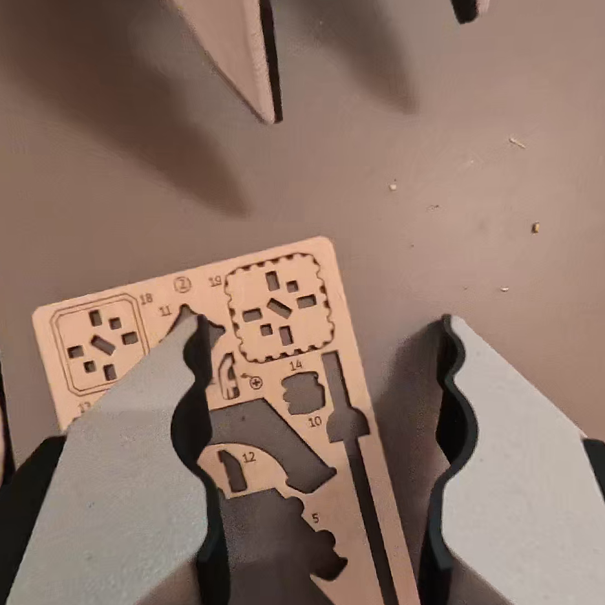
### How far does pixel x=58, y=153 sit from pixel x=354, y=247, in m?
0.091

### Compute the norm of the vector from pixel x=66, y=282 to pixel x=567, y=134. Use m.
0.153

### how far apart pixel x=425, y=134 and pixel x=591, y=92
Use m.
0.049

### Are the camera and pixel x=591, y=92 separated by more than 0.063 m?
Yes.

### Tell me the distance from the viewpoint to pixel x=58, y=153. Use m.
0.163

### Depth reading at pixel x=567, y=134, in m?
0.156

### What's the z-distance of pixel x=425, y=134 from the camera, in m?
0.158

